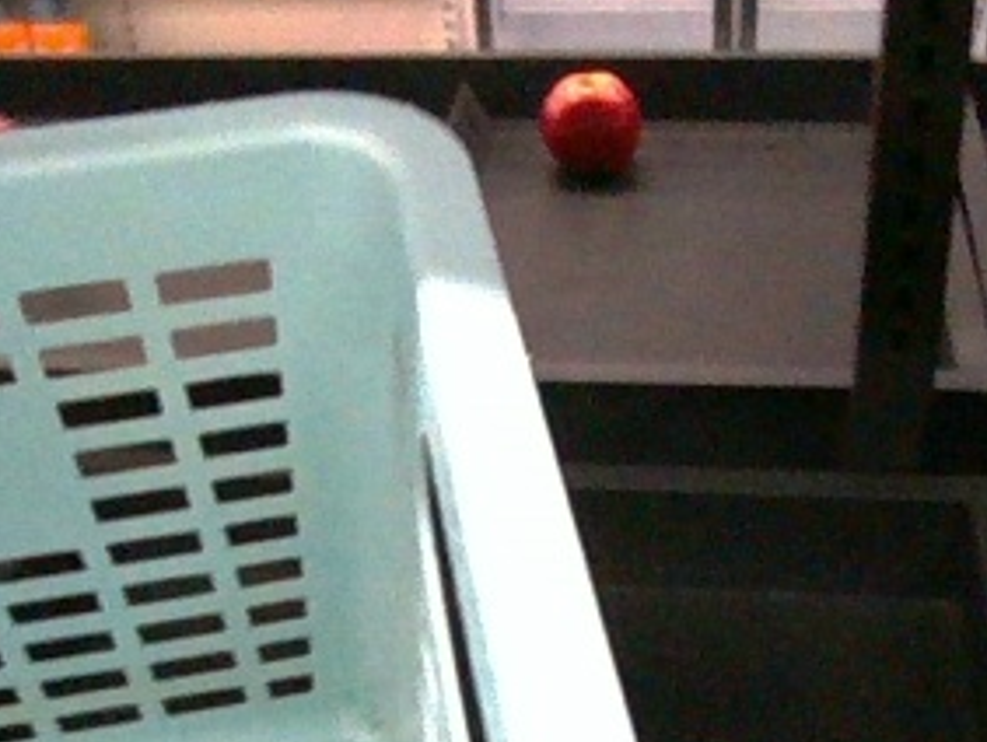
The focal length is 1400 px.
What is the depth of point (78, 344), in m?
0.313
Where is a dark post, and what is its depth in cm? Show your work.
Pixel: (925, 75)
Edge pixels: (875, 91), (965, 99)
Span in the image = sqrt((965 - 875)**2 + (99 - 91)**2) = 90 px
Real span ~ 4.8 cm
Distance = focal length * real span / span in the image = 1400 * 4.8 / 90 = 74.7 cm
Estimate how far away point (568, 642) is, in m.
0.208
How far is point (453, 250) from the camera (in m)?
0.276
